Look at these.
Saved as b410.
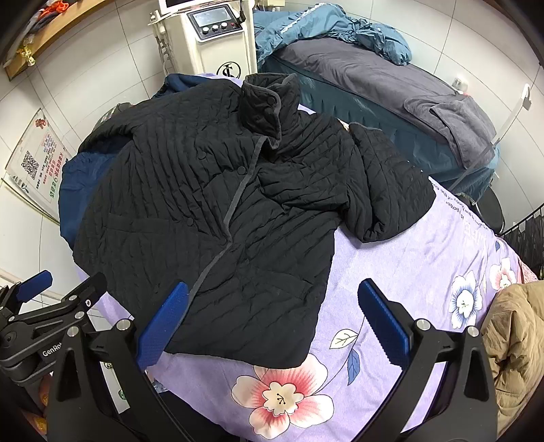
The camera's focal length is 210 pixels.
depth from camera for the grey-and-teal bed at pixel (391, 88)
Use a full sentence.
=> Along the camera's viewing axis, the grey-and-teal bed at pixel (391, 88) is 604 mm out.
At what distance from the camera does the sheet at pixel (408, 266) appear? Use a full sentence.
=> The camera is separated from the sheet at pixel (408, 266) by 325 mm.
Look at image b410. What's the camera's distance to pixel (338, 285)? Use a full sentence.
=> The estimated depth of pixel (338, 285) from the camera is 323 mm.
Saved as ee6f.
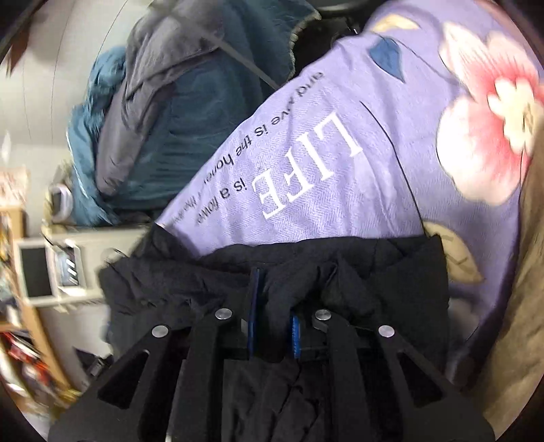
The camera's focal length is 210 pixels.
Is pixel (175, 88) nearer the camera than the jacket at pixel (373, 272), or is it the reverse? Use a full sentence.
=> Between pixel (175, 88) and the jacket at pixel (373, 272), the one closer to the camera is the jacket at pixel (373, 272).
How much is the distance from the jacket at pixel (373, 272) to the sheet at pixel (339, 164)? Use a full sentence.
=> The jacket at pixel (373, 272) and the sheet at pixel (339, 164) are 76 mm apart.
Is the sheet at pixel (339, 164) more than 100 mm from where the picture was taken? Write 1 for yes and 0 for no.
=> 1
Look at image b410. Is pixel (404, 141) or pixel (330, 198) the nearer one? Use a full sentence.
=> Weighing pixel (404, 141) against pixel (330, 198) for camera distance, the nearer is pixel (330, 198).
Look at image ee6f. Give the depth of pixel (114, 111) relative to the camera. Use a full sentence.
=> The distance from the camera to pixel (114, 111) is 664 mm.
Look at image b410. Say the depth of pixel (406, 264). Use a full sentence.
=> Looking through the camera, pixel (406, 264) is about 326 mm away.
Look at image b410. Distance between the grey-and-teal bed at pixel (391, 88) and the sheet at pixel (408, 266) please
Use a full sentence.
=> Measured in 3D, the distance from the grey-and-teal bed at pixel (391, 88) to the sheet at pixel (408, 266) is 699 mm.
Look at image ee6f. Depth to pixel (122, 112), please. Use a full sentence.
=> Measured from the camera, pixel (122, 112) is 390 mm away.
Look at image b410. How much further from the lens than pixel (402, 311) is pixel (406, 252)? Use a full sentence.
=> The front-to-back separation from pixel (402, 311) back to pixel (406, 252) is 262 mm.
